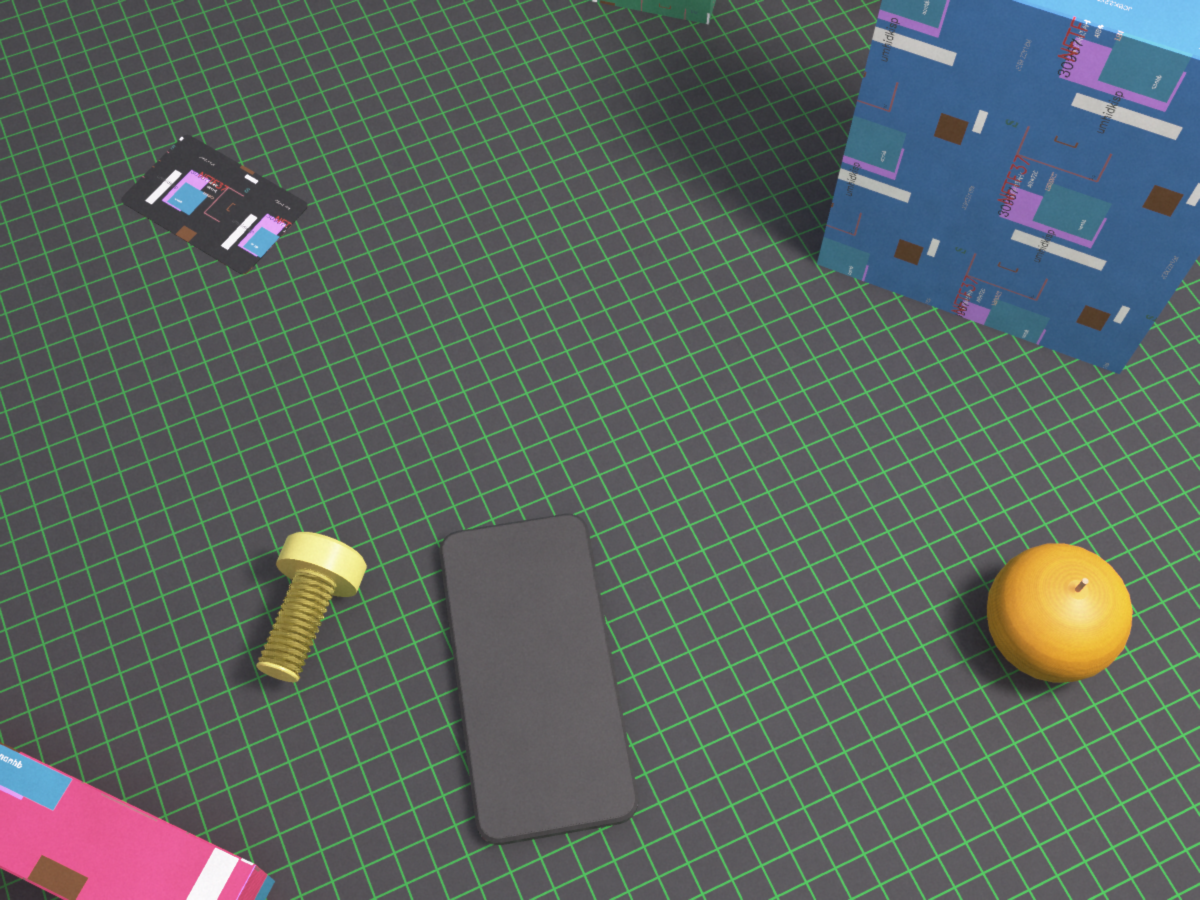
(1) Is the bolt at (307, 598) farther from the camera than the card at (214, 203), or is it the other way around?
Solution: the card
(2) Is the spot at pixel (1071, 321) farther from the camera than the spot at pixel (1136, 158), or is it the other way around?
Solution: the spot at pixel (1071, 321)
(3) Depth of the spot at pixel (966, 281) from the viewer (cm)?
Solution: 68.8 cm
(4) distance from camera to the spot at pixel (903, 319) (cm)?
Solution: 71.4 cm
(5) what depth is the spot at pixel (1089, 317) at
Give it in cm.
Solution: 67.2 cm
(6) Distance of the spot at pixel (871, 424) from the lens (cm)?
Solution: 68.7 cm
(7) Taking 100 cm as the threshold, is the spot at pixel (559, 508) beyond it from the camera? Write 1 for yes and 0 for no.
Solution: 0
